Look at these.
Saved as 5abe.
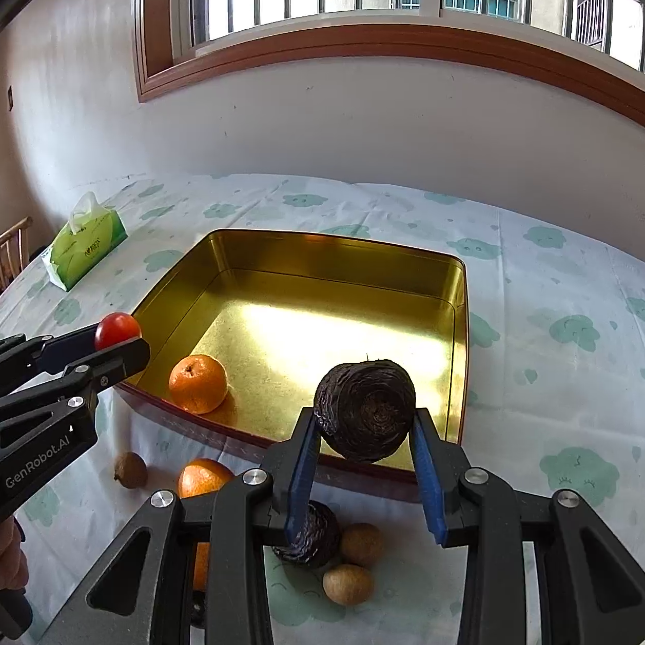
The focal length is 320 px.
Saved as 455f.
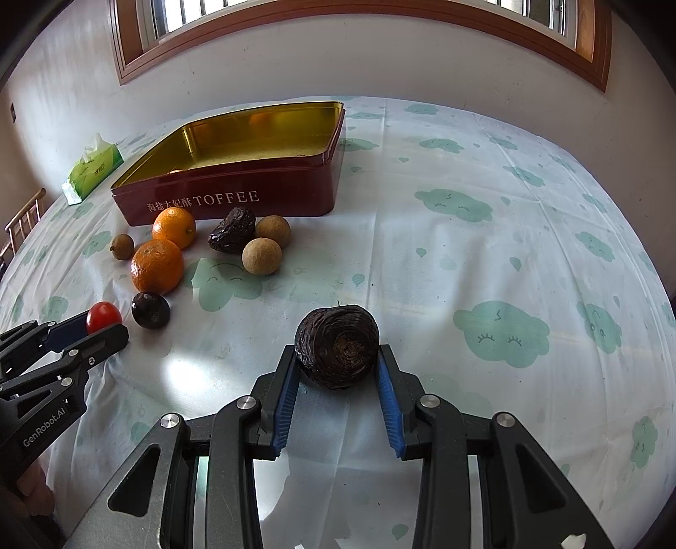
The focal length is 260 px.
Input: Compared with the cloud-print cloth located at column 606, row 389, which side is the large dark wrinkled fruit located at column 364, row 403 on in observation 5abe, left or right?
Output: Left.
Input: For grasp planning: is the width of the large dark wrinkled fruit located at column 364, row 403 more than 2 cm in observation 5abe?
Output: Yes.
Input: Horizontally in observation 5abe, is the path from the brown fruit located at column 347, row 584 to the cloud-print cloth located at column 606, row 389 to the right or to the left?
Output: Right.
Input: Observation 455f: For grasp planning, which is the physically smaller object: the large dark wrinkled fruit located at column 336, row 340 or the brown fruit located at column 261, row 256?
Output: The brown fruit.
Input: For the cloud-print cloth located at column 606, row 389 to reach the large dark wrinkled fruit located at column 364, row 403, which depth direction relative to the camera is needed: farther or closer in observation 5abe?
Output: Closer.
